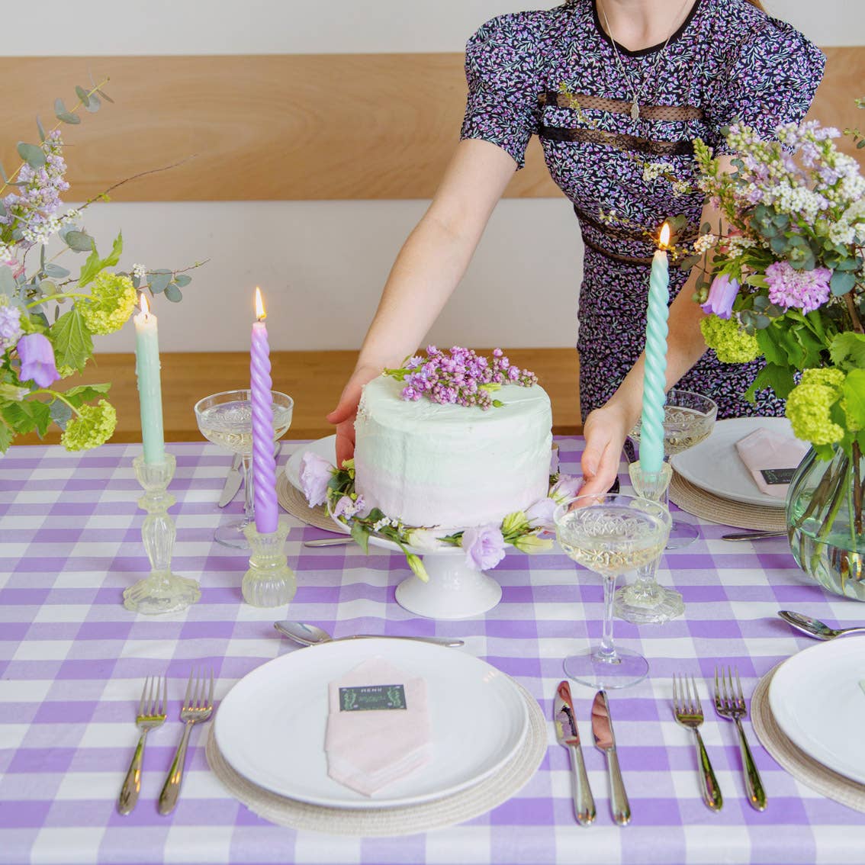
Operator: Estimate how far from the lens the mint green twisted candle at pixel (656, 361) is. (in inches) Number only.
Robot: 66.4
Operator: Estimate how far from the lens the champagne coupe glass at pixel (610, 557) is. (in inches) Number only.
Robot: 61.9
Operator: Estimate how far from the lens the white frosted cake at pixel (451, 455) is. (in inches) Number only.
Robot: 66.1
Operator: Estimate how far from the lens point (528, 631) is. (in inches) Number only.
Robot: 67.2
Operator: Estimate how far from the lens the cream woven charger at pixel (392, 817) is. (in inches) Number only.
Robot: 56.1
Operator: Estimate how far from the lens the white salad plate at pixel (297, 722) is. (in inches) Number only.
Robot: 60.4
